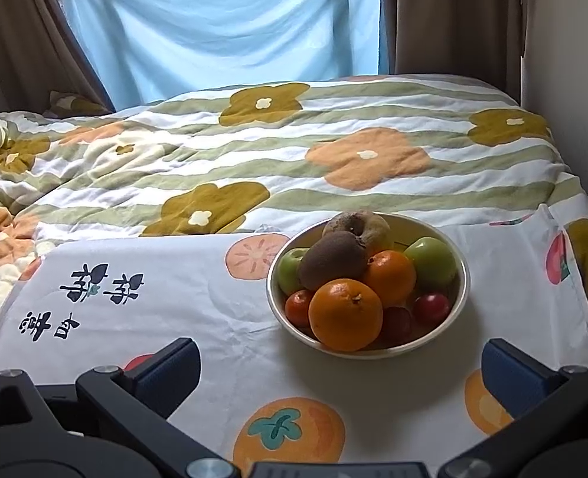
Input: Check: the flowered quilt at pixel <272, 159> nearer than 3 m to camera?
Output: Yes
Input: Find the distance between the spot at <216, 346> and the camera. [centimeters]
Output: That's 43.1 cm.
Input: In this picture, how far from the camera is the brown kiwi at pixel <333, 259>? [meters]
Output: Approximately 0.387 m.
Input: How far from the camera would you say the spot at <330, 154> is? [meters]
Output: The depth is 1.057 m.
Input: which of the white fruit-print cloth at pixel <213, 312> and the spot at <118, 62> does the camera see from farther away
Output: The spot at <118, 62> is more distant.
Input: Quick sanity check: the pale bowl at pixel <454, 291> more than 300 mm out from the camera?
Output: Yes
